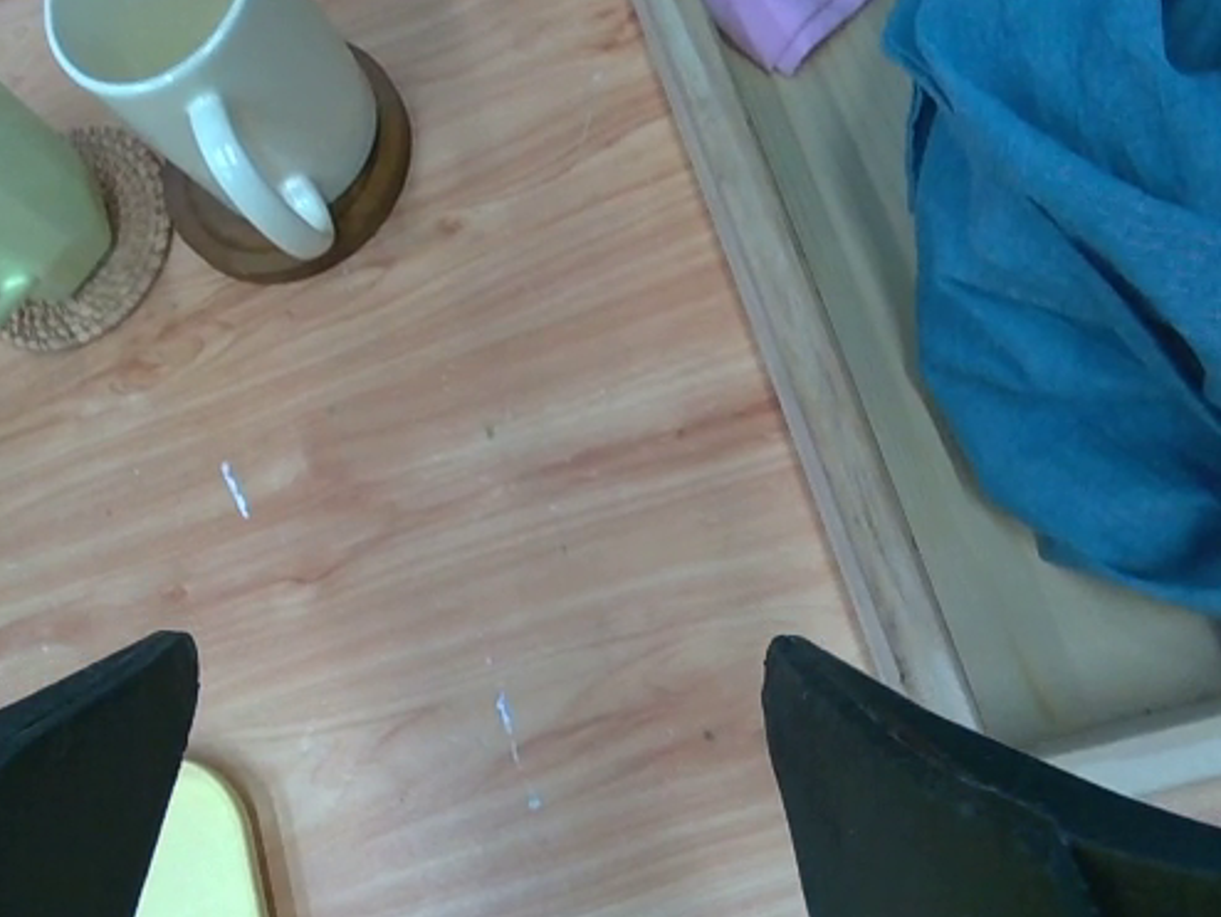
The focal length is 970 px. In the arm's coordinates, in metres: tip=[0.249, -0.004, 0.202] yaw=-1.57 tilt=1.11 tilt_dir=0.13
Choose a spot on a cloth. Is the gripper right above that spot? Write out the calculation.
Cloth: at (1118, 270)
Where the gripper would land: (635, 711)
Error right in the image ≈ 0.122 m
Error up in the image ≈ 0.089 m
Image right, in the arm's axes = (cos(yaw), sin(yaw)) = (cos(-1.57), sin(-1.57)) = (0.001, -1.000)
Image up, in the arm's axes = (-sin(yaw), cos(yaw)) = (1.000, 0.001)
Move = error right * image right + error up * image up = 0.122 * (0.001, -1.000) + 0.089 * (1.000, 0.001) = (0.089, -0.122) m
New position = tip + move = (0.249, -0.004) + (0.089, -0.122) = (0.338, -0.126) m
Distance to move = sqrt(0.089^2 + (-0.122)^2) = 0.151 m
Lined up (within 0.02 m)? 0.151 >= 0.02, so no
